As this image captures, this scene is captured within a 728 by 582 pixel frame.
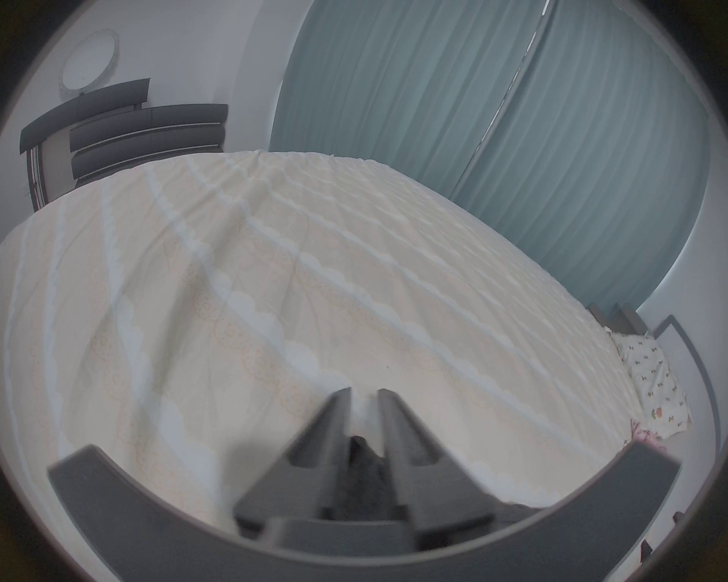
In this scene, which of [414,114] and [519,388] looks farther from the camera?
[414,114]

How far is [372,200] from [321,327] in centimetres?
32.1

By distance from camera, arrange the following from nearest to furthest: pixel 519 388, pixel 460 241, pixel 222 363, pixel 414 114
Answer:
pixel 222 363
pixel 519 388
pixel 460 241
pixel 414 114

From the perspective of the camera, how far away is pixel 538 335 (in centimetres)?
24.4

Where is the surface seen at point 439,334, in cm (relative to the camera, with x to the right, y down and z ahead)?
(6.9, 3.9, 16.8)

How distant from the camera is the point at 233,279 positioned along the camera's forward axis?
0.131 meters

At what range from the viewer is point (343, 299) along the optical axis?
15.7 cm

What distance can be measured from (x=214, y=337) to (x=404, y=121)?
1463mm

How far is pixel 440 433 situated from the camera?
103mm

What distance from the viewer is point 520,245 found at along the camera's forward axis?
1.000 metres

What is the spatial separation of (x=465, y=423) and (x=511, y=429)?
5.5 cm

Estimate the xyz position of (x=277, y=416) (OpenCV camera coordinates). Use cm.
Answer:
(-4.3, 6.3, 8.3)

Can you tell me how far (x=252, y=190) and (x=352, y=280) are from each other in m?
0.208

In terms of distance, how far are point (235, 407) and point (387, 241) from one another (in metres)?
0.238

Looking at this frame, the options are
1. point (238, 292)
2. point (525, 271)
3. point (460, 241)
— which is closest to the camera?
point (238, 292)

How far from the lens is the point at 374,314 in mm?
157

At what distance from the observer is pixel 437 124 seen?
91.6 cm

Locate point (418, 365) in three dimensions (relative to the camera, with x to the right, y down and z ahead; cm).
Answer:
(4.0, 5.4, 13.6)

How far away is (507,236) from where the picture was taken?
1017mm

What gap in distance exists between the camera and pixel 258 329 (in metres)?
0.113

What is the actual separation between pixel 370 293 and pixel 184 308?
0.464 ft

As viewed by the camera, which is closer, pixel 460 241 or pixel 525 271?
pixel 460 241
